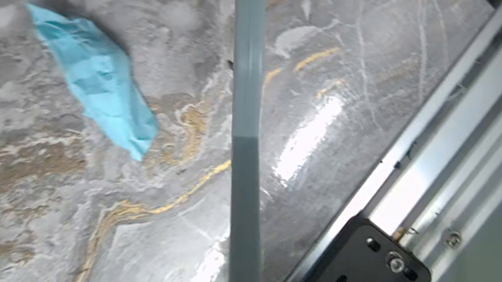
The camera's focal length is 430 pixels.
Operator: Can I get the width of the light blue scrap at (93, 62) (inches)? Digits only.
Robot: 1.4
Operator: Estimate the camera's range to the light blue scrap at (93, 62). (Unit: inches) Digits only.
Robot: 9.5
